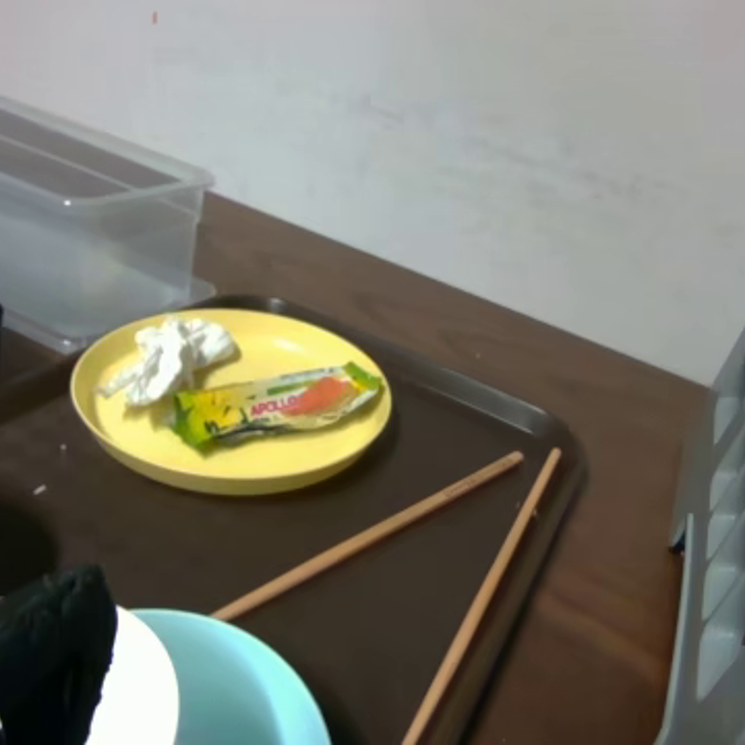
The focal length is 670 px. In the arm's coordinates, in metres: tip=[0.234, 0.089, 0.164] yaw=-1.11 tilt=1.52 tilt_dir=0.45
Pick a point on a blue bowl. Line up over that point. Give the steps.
Blue bowl: pixel (245, 700)
Where the gripper would land: below the picture
Error right in the picture: about -0.037 m
Error up in the picture: about 0.073 m
Picture right, in the arm's axes = (cos(yaw), sin(yaw)) = (cos(-1.11), sin(-1.11)) = (0.445, -0.896)
Picture up, in the arm's axes = (-sin(yaw), cos(yaw)) = (0.896, 0.445)
Move = error right * picture right + error up * picture up = -0.037 * (0.445, -0.896) + 0.073 * (0.896, 0.445) = (0.049, 0.066) m
New position = tip + move = (0.234, 0.089) + (0.049, 0.066) = (0.283, 0.155) m
Length of the move = sqrt(0.049^2 + 0.066^2) = 0.082 m
Already lined up (within 0.02 m)? 0.082 >= 0.02, so no
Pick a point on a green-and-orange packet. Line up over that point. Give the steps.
Green-and-orange packet: pixel (296, 402)
Where the gripper would land: below the picture
Error right in the picture: about -0.059 m
Error up in the picture: about 0.296 m
Picture right, in the arm's axes = (cos(yaw), sin(yaw)) = (cos(-1.11), sin(-1.11)) = (0.445, -0.896)
Picture up, in the arm's axes = (-sin(yaw), cos(yaw)) = (0.896, 0.445)
Move = error right * picture right + error up * picture up = -0.059 * (0.445, -0.896) + 0.296 * (0.896, 0.445) = (0.239, 0.185) m
New position = tip + move = (0.234, 0.089) + (0.239, 0.185) = (0.473, 0.274) m
Length of the move = sqrt(0.239^2 + 0.185^2) = 0.302 m
Already lined up (within 0.02 m)? 0.302 >= 0.02, so no
